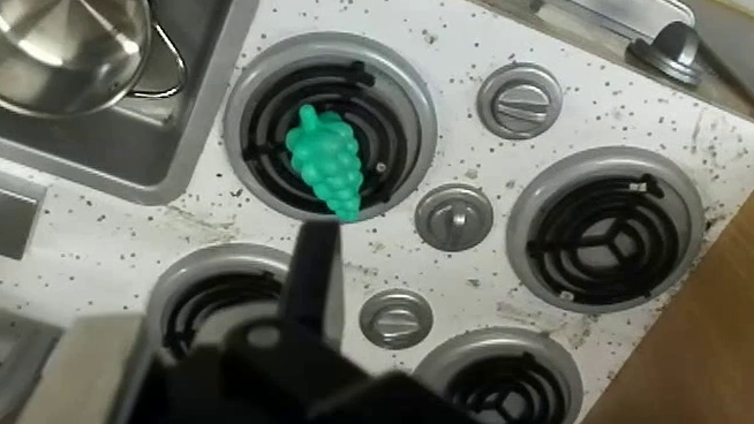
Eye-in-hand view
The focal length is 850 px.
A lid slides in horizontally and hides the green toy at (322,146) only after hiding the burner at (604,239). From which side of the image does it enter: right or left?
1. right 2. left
1
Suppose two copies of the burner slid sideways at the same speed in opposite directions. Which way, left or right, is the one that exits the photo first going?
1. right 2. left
1
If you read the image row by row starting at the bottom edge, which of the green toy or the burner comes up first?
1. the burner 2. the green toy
1
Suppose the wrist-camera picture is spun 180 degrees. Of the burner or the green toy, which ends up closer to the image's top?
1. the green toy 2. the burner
2
